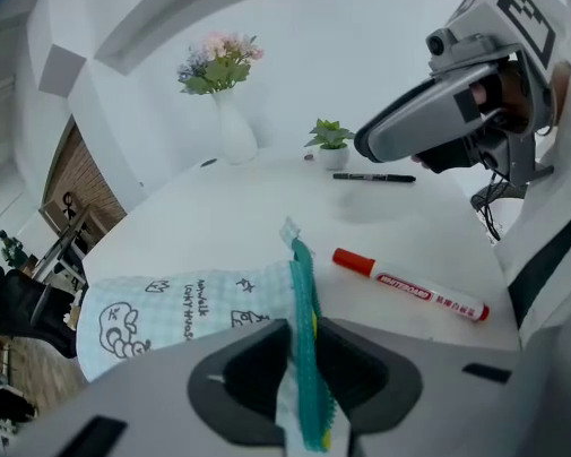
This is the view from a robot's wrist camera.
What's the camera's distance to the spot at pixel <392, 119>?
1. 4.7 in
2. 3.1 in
2
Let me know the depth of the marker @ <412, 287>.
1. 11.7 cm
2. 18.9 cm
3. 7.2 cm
1
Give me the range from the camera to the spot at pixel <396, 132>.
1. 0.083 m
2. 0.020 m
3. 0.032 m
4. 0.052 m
1
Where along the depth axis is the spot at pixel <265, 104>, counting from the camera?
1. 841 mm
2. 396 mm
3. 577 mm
3
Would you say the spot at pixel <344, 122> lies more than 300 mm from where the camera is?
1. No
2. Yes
2
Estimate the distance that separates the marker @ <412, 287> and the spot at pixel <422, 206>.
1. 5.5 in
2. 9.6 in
1
